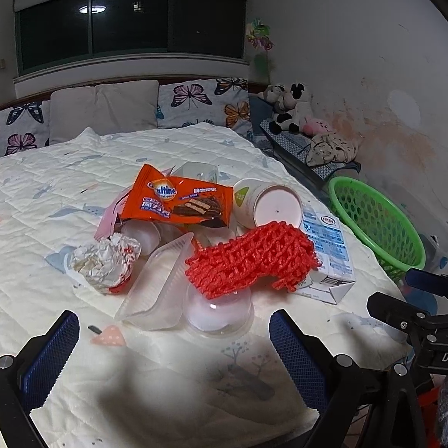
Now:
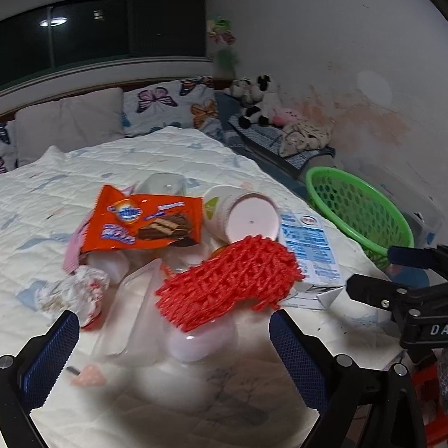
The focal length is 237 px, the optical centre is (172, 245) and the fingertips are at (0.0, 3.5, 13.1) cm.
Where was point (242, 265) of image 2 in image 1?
[267, 244]
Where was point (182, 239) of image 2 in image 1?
[213, 219]
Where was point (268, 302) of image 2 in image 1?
[286, 281]
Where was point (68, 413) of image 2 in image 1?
[83, 370]
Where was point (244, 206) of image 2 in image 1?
[271, 196]
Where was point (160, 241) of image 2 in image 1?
[193, 218]
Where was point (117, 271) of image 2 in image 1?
[149, 242]
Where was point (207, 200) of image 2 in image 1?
[237, 189]
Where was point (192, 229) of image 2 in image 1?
[222, 212]
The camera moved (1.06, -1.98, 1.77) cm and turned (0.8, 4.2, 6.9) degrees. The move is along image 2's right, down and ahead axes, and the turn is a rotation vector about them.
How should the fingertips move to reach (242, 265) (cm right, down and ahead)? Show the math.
In image 1: (267, 244)
Lens distortion: small
Without the rotation = (267, 244) rotated by (-0.8, -4.2, -6.9) degrees = (247, 237)
Parallax in y = 237 - 265 = -28 px
Pixels from centre = 237 - 245 = -8 px
Depth = (focal length * move down - pixels from centre * move ahead) / parallax = (237 * (-1.98) - (-8) * 1.77) / (-28) = (-469.26 - (-14.16)) / (-28) = -455.1 / (-28) = 16.3 cm
Right of the camera ~ 5.0 cm
Down from the camera ~ 1.4 cm
Offset = (right, down, depth) - fingertips = (5.0, 1.4, 16.3) - (0.0, 3.5, 13.1) = (5.0, -2.1, 3.2) cm
Is that point where the fingertips would close? no
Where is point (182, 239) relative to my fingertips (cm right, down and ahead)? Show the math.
In image 1: (213, 219)
Lens distortion: small
Without the rotation = (213, 219) rotated by (-0.8, -4.2, -6.9) degrees = (192, 219)
Parallax in y = 219 - 239 = -20 px
Pixels from centre = 219 - 245 = -26 px
Depth = (focal length * move down - pixels from centre * move ahead) / parallax = (237 * (-1.98) - (-26) * 1.77) / (-20) = (-469.26 - (-46.02)) / (-20) = -423.24 / (-20) = 21.2 cm
Right of the camera = (x - centre x) * depth / focal length = (182 - 172) * 21.2 / 237 = 0.9 cm
Down from the camera = (y - centre y) * depth / focal length = (239 - 245) * 21.2 / 237 = -0.5 cm
Offset = (right, down, depth) - fingertips = (0.9, -0.5, 21.2) - (0.0, 3.5, 13.1) = (0.9, -4.0, 8.1) cm
Is that point where the fingertips would close? no
